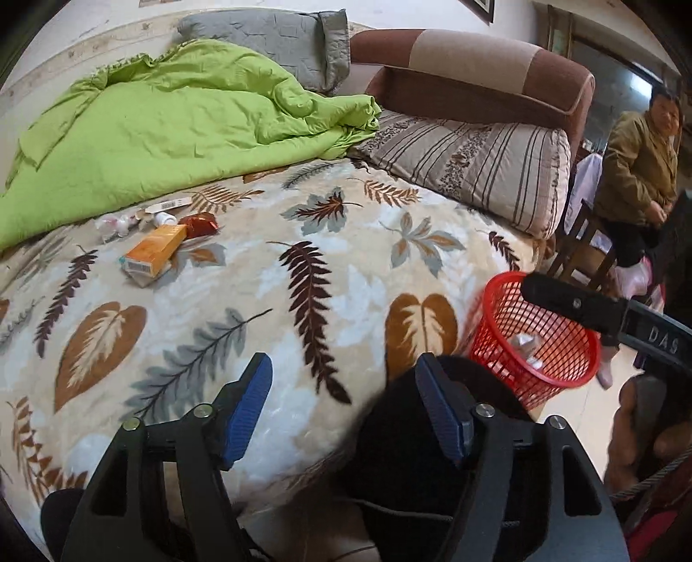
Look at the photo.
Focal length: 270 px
Q1. Give the depth of the striped pillow located at (475, 159) relative to the camera. [cm] Answer in JSON.
A1. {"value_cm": 54.7}

Q2. How much greater is the camera distance to the white bottle located at (166, 218) than to the point at (288, 302), in cm? Answer in JSON.
A2. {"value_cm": 6.3}

Q3. The green quilt located at (172, 126) — depth, in cm? Answer in JSON.
A3. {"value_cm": 47.7}

Q4. Work out how far the red wrapper located at (199, 224) is from the orange box located at (154, 255). [cm] Answer in JSON.
A4. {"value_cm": 11.4}

Q5. What depth would a depth sensor at the camera report for the red wrapper located at (199, 224), in cm? Answer in JSON.
A5. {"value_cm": 35.8}

